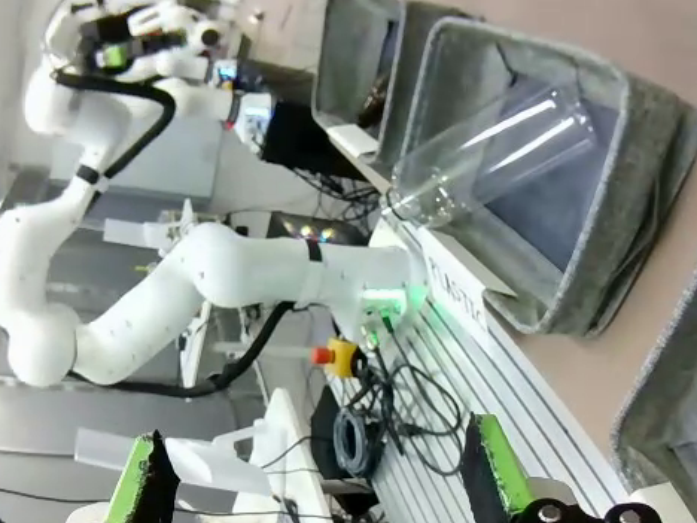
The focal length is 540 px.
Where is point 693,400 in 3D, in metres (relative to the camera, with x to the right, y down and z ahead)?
(0.255, 0.094, 0.333)

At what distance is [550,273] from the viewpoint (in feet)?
1.639

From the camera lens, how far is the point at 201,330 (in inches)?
87.59

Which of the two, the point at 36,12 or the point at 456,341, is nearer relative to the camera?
the point at 456,341

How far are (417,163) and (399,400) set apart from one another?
0.561 m

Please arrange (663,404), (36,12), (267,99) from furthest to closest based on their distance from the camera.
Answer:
(36,12), (267,99), (663,404)

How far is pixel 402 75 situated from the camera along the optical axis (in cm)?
62.7

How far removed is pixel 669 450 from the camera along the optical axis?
0.348m

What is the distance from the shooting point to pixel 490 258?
56.4cm

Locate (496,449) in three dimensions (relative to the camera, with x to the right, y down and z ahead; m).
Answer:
(0.036, 0.044, 0.122)

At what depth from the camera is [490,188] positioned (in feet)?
1.674

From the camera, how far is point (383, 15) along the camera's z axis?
82.1 centimetres

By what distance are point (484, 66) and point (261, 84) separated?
148.7cm

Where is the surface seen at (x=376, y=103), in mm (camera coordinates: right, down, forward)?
(47, -256, 859)

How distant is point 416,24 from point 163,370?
373.0 cm

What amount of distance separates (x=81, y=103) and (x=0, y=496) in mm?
2925

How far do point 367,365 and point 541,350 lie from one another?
23.23 inches

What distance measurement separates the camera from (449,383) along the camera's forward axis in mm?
855

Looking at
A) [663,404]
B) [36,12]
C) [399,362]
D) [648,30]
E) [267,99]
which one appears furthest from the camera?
[36,12]

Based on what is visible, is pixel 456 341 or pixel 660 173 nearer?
pixel 660 173

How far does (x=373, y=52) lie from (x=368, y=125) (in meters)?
0.131

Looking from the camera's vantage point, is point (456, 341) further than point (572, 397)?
Yes

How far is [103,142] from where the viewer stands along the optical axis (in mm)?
821
